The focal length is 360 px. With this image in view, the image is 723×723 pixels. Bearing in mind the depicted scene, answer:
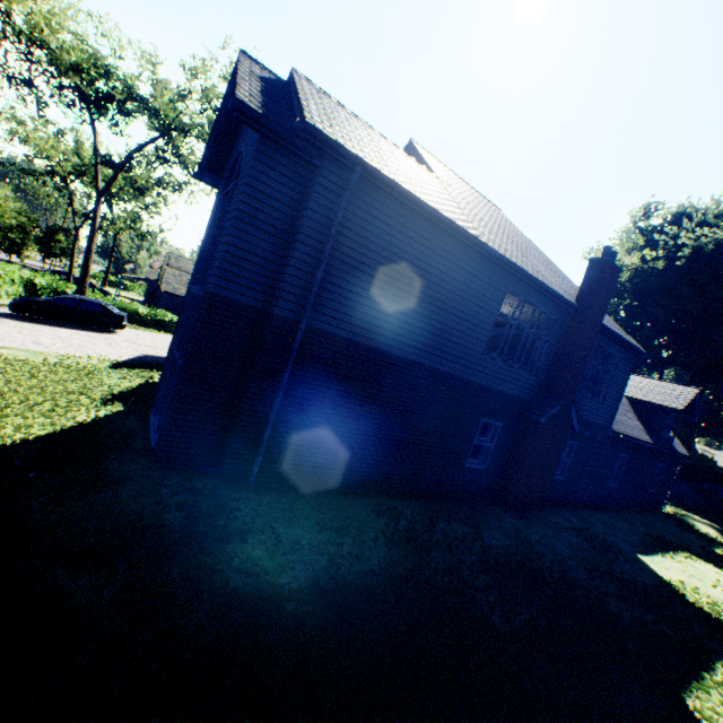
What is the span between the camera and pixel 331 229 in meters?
7.27

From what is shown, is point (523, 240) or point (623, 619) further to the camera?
point (523, 240)

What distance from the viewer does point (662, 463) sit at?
19.5 metres

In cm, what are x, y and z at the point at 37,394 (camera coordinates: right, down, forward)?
(-849, 87, 948)

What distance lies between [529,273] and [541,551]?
7.35 m

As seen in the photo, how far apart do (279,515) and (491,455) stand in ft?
25.1

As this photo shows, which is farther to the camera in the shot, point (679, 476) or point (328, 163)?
point (679, 476)

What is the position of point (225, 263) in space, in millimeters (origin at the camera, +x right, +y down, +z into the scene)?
(-2634, -1891, 6996)

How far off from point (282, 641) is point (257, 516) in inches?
88.1

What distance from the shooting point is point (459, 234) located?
8.66m

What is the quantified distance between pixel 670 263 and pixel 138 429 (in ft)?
155

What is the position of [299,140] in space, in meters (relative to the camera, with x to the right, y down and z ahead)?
(-1.11, -3.97, 6.50)

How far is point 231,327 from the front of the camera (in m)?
7.29

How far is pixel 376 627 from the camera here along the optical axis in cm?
513

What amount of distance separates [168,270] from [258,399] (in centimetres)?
3421

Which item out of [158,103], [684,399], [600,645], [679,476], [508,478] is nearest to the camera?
[600,645]

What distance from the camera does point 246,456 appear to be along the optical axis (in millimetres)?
7473

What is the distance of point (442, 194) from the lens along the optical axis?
10.0 metres

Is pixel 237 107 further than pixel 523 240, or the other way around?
pixel 523 240

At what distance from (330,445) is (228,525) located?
3.04 meters

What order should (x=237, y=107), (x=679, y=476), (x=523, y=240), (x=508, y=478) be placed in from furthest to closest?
(x=679, y=476), (x=523, y=240), (x=508, y=478), (x=237, y=107)

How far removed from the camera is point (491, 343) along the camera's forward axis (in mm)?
21031

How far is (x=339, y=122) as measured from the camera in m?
8.02
